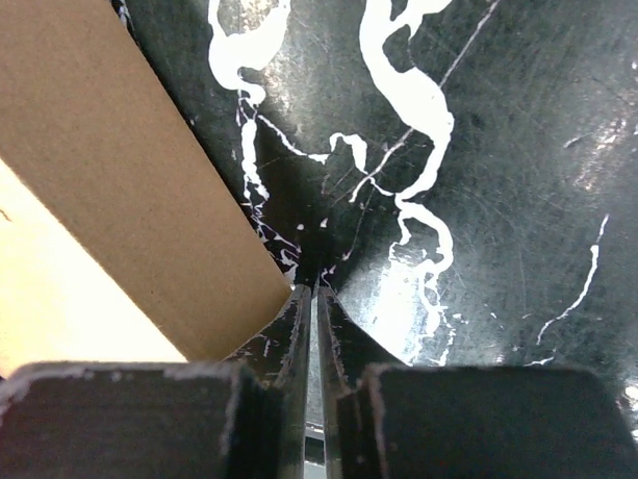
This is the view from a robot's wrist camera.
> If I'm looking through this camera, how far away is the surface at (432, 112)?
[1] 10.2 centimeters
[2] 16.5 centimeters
1
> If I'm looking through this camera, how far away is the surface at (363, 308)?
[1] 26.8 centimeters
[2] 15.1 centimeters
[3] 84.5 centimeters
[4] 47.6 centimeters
2
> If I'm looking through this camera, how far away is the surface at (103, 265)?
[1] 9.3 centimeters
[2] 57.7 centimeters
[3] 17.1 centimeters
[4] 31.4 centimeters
1
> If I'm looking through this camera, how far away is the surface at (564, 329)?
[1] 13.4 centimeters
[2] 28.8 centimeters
1
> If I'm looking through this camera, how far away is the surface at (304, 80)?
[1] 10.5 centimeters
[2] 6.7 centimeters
1
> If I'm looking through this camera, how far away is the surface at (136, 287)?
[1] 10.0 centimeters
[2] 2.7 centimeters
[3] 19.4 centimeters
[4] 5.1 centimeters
1
